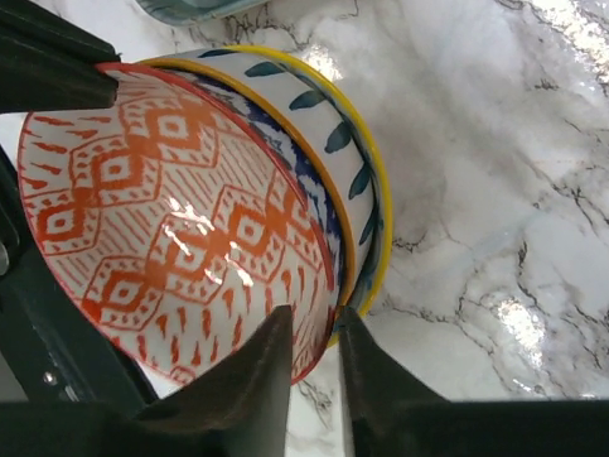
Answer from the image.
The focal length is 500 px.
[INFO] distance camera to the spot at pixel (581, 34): 17cm
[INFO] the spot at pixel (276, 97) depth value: 14cm
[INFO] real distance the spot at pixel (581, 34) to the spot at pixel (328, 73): 10cm
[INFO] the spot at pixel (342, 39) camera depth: 22cm
